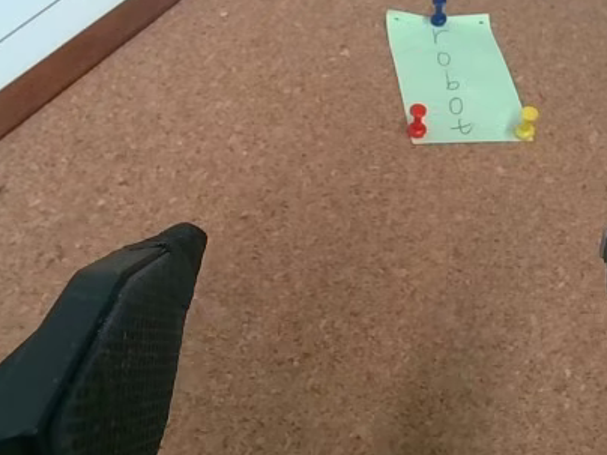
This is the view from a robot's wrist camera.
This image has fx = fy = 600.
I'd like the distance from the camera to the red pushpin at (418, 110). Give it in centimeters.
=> 22.8 cm
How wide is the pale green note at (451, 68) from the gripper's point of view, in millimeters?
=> 51 mm
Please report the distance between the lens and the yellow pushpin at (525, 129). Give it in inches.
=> 9.4 in
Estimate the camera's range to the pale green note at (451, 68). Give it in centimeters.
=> 26.0 cm
